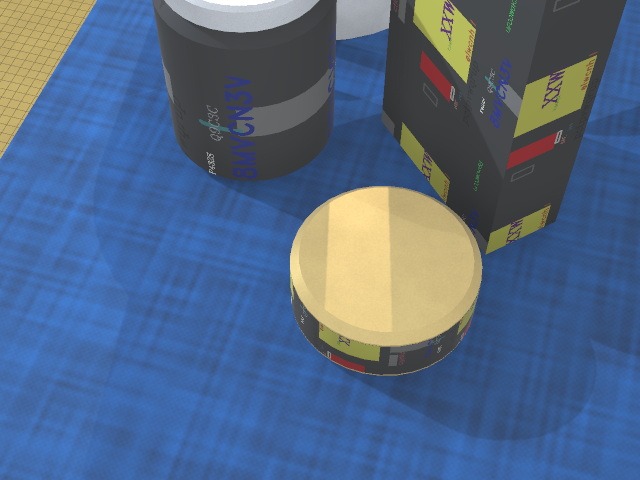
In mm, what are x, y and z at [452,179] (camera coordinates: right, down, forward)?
(63, -29, 496)

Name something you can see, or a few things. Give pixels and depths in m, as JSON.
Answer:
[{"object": "can", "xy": [384, 280], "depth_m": 0.447}]

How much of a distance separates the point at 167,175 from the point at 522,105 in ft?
0.641

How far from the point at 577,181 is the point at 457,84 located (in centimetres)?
10.7

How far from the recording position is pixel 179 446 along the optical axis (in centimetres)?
44.0

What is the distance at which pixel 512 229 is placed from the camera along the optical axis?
49.1cm

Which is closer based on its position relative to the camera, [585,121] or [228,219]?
[585,121]

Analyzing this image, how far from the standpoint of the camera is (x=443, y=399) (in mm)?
453

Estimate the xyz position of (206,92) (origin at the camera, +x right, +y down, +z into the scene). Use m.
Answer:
(-0.051, -0.067, 0.469)

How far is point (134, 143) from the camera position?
21.14 inches

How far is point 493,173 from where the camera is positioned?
45.6cm

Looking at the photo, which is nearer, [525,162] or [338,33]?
[525,162]

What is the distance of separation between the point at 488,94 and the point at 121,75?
0.225 m

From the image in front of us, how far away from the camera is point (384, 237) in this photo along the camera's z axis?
46.0 centimetres

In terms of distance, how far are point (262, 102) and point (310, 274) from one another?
0.083 meters

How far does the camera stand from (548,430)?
44.5 centimetres

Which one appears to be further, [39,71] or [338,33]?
[39,71]

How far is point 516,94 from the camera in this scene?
1.348 ft
